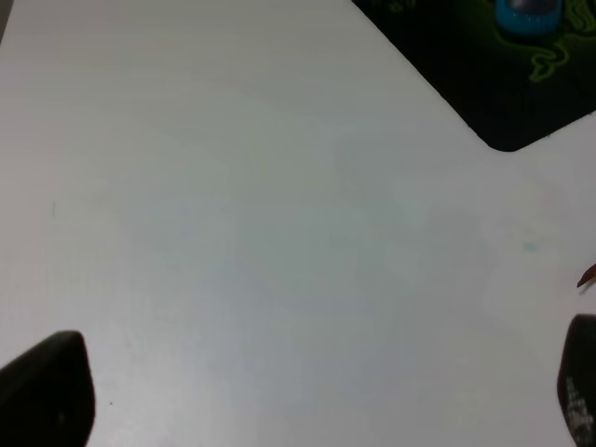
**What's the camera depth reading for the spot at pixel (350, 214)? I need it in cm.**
Looks like 42 centimetres.

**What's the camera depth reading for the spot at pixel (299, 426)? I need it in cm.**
I'd estimate 34 centimetres.

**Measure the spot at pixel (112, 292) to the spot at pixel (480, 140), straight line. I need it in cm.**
Close to 30 centimetres.

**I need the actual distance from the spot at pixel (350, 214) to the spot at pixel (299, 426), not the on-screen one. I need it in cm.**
Best guess: 15 centimetres.

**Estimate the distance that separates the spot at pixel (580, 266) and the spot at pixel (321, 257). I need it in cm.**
Just about 17 centimetres.

